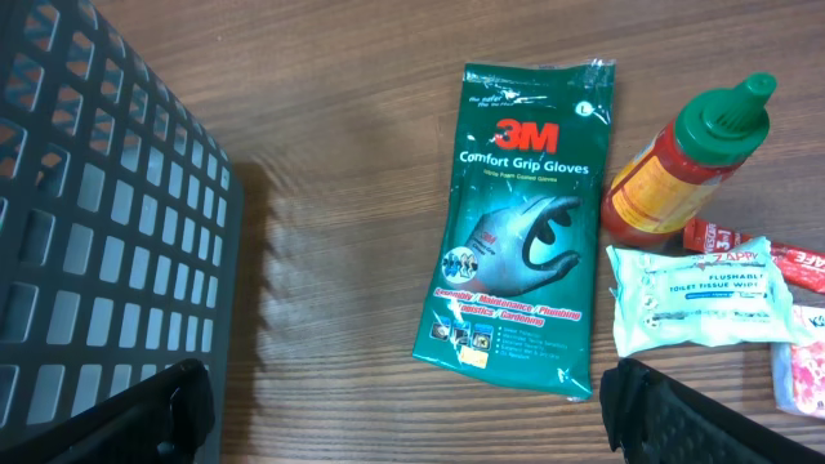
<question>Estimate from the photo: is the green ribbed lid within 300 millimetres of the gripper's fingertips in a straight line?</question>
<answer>Yes.</answer>
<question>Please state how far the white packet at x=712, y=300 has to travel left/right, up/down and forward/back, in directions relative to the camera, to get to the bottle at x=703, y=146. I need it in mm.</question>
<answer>Left: 62 millimetres, up: 94 millimetres and back: 80 millimetres.</answer>
